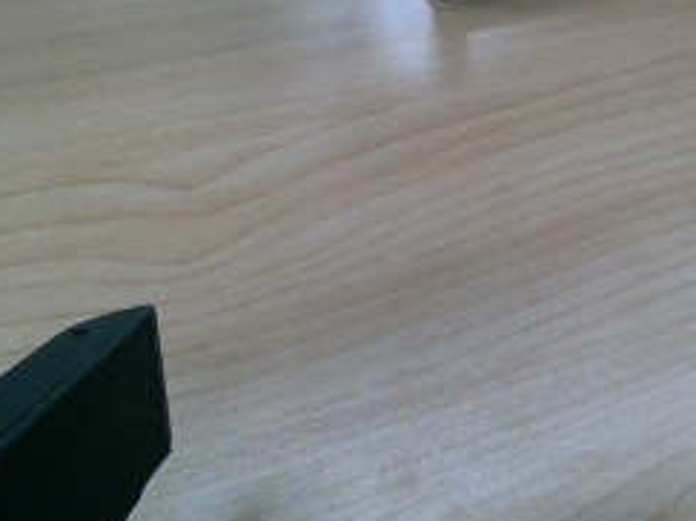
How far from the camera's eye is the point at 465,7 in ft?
0.68

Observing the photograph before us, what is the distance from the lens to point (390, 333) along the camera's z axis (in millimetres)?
130

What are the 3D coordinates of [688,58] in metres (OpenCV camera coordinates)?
(0.102, -0.060, 0.178)

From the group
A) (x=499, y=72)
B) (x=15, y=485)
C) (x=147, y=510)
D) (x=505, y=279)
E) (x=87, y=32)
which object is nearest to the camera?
(x=15, y=485)

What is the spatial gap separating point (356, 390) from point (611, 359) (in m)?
0.05

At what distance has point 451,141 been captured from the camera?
165 millimetres

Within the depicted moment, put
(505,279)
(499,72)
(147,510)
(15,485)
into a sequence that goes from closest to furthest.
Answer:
1. (15,485)
2. (147,510)
3. (505,279)
4. (499,72)

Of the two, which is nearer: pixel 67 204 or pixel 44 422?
pixel 44 422

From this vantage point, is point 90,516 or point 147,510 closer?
point 90,516

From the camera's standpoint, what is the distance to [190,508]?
112 mm

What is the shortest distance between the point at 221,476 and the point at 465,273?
0.07 m

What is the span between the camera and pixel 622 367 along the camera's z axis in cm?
11.8

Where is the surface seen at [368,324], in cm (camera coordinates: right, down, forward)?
(0.5, 1.4, 13.2)

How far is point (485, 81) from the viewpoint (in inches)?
7.11

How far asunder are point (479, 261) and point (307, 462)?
58 mm

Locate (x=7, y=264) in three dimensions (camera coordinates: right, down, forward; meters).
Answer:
(-0.080, 0.001, 0.155)

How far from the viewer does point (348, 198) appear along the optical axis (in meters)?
0.16

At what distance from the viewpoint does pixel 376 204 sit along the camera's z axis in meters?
0.15

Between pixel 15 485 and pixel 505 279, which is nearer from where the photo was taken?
pixel 15 485

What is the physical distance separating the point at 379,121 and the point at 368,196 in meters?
0.03

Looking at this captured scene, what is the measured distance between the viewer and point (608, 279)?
132 millimetres

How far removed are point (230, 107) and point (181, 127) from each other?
0.01m

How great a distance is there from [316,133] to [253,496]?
99 millimetres
